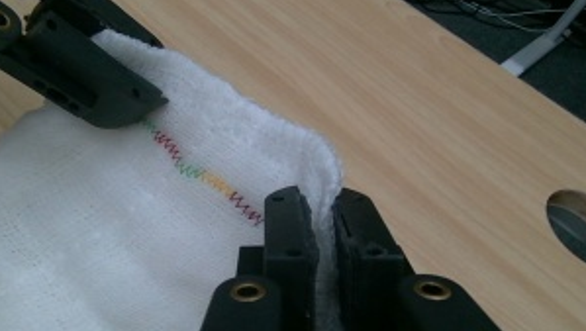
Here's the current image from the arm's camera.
Question: I want the one farther from the camera, the spot at x=461, y=102 or the spot at x=347, y=141.
Answer: The spot at x=461, y=102.

Question: What depth does the camera see the spot at x=408, y=318 at, in metres?
Answer: About 0.064 metres.

Question: Does the spot at x=240, y=4 sit beyond the 0.2 metres mark from the camera? True or false?
Answer: True.

Question: Looking at this photo, would you say the spot at x=106, y=177 is nearer to the camera than the spot at x=441, y=206? True or false?
Answer: True.

Question: What's the z-distance of the spot at x=210, y=130 from the camera, in metres?
Answer: About 0.118 metres.

Question: What's the spatial distance between the spot at x=347, y=141 and the spot at x=106, y=177, in metres?
Answer: About 0.135 metres.

Question: How far would I have to move to get from the spot at x=210, y=130 to the spot at x=441, y=206 in a straight line, in metres?
Answer: About 0.143 metres.

